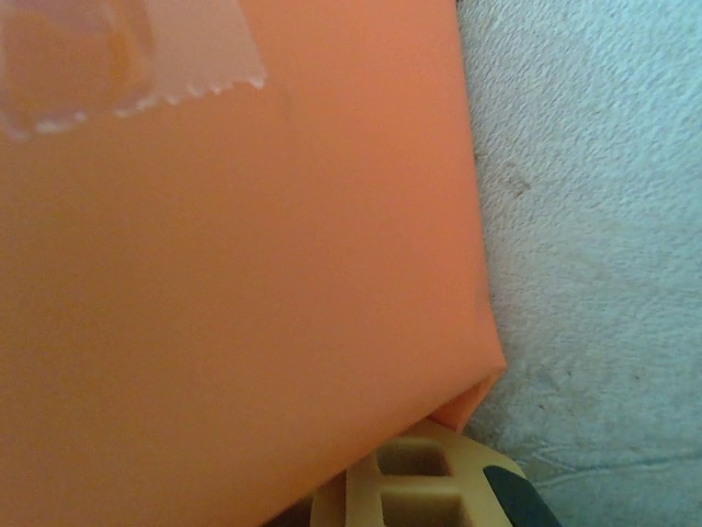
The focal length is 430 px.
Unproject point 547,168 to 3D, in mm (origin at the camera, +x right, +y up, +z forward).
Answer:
(29, 13, 63)

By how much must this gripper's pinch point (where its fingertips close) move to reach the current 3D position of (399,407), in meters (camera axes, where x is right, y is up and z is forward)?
(0.006, 0.014, -0.034)

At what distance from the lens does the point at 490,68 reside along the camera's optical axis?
0.218ft

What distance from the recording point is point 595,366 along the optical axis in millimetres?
62

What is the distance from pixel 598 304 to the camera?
6.0 cm

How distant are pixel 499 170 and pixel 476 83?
0.57 inches

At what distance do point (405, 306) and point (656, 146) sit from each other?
1.49 inches

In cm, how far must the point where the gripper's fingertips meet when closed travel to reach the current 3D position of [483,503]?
4.2

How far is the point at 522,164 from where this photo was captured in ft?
0.213

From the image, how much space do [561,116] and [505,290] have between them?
27 millimetres

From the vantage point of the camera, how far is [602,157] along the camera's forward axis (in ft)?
0.190

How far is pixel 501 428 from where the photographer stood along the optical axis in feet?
0.238

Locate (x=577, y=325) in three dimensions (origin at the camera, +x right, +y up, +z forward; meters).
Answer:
(0.033, -0.009, 0.063)

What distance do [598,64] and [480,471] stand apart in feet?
0.193

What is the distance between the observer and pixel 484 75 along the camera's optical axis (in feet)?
0.221

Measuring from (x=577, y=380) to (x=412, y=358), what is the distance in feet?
0.083

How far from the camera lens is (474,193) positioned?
6.7 centimetres

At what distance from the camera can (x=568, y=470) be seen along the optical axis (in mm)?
66

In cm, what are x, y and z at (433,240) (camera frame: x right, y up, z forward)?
(1.3, 0.3, 6.4)

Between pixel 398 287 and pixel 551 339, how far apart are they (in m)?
0.026

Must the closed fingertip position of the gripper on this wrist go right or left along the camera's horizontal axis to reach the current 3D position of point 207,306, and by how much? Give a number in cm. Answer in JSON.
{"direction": "left", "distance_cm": 1.7}
